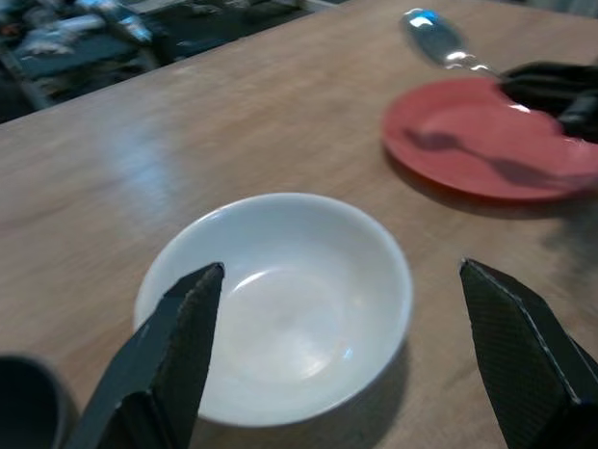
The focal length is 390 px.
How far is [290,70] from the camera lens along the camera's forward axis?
53.1 centimetres

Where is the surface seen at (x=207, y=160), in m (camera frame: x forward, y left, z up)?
(0.388, 0.090, 0.063)

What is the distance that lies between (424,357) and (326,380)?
5.8cm

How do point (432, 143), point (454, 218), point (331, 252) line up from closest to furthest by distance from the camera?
point (331, 252) < point (454, 218) < point (432, 143)

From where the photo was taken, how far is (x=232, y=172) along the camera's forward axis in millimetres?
370

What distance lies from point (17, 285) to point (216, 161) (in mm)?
189

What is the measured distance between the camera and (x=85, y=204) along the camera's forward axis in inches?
13.86

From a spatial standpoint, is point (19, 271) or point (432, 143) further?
point (432, 143)

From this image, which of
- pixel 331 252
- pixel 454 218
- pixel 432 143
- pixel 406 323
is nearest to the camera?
pixel 406 323

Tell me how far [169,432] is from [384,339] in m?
0.156

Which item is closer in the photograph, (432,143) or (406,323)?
(406,323)

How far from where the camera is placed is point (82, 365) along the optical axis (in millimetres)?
236

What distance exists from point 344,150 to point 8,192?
0.321 m

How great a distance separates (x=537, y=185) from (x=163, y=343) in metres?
0.332

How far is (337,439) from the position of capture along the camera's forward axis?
198 millimetres

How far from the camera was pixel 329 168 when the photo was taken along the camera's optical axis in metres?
0.362

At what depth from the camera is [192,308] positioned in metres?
0.085

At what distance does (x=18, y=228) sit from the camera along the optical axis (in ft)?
1.095

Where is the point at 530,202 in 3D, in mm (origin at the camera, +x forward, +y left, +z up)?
(309, -182, 17)

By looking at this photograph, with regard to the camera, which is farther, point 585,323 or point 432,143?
point 432,143

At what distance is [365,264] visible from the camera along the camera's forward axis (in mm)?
236

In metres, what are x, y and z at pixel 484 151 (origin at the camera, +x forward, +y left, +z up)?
(0.355, -0.168, 0.066)

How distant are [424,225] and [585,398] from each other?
24.3cm
